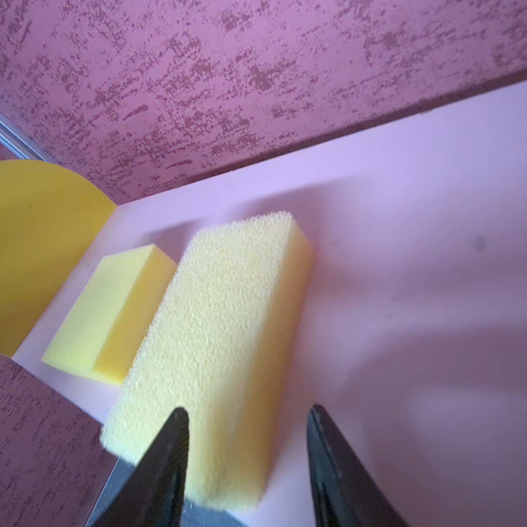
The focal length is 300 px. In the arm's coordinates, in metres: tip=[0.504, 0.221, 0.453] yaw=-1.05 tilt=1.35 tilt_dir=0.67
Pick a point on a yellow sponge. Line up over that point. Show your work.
Yellow sponge: at (211, 361)
Going straight down, the gripper lands at: (262, 439)
Offset right in the picture ≈ -0.013 m
Offset up in the picture ≈ 0.025 m
Picture right, in the arm's axes = (cos(yaw), sin(yaw)) = (cos(-1.05), sin(-1.05)) = (0.498, -0.867)
Picture up, in the arm's axes = (-sin(yaw), cos(yaw)) = (0.867, 0.498)
Move = offset right · picture right + offset up · picture up = -0.013 · (0.498, -0.867) + 0.025 · (0.867, 0.498) = (0.015, 0.024) m
Goal = tip + move = (0.504, 0.221) + (0.015, 0.024) = (0.519, 0.245) m
Length of the move = √(0.015² + 0.024²) = 0.028 m
Lined up before the move (within 0.02 m)? 0.028 ≥ 0.02, so no
